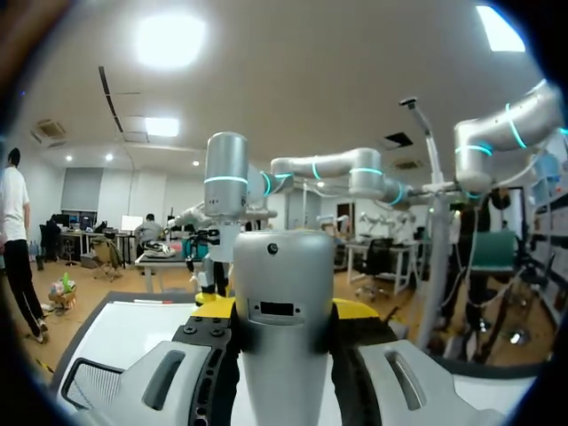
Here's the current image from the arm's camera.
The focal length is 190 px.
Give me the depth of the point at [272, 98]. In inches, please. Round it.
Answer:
80
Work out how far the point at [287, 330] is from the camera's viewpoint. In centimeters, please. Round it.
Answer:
7
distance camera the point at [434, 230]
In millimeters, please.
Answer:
741
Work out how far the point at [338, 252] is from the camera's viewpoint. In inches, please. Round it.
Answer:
185
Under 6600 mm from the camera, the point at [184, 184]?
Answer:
Yes.
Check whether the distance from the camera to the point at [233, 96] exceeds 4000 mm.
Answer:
No.
